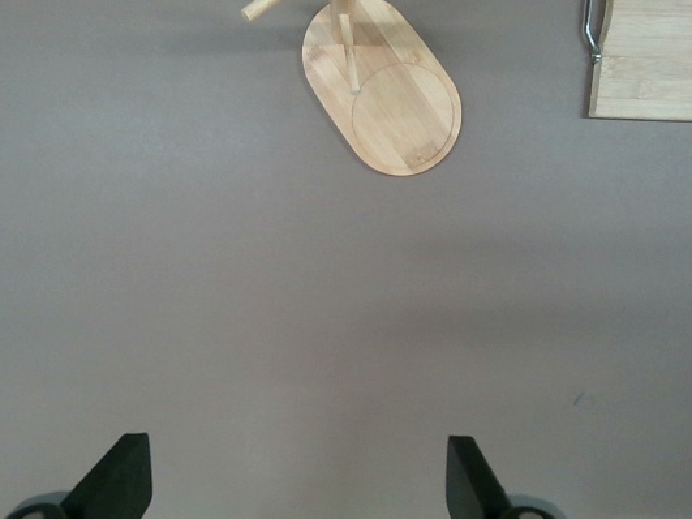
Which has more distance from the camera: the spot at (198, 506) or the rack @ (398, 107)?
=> the spot at (198, 506)
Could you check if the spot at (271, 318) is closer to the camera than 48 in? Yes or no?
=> yes
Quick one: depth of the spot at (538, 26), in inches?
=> about 23.5 in
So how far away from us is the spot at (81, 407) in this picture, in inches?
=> about 26.0 in
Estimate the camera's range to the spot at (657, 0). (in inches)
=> about 22.9 in
